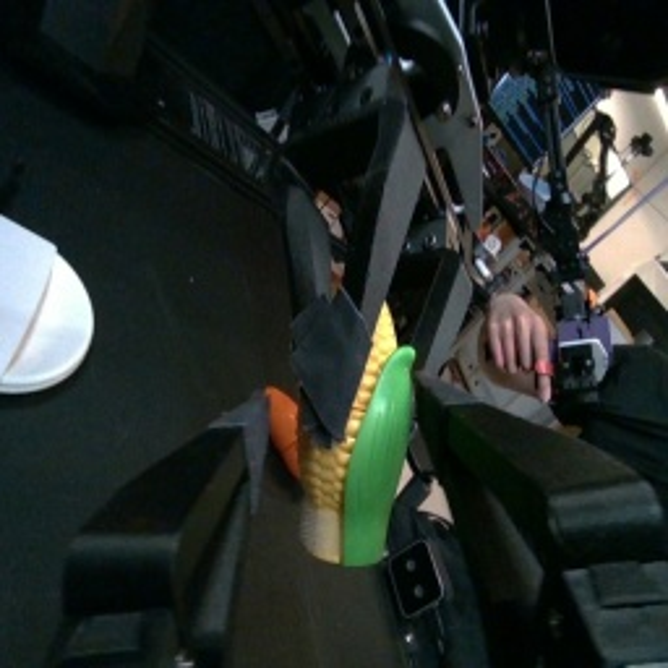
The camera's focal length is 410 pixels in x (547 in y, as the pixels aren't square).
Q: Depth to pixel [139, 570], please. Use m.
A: About 0.069m
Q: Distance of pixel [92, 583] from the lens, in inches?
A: About 2.7in
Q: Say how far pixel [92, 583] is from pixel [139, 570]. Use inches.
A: About 0.3in
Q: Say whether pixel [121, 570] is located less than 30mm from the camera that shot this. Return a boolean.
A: False
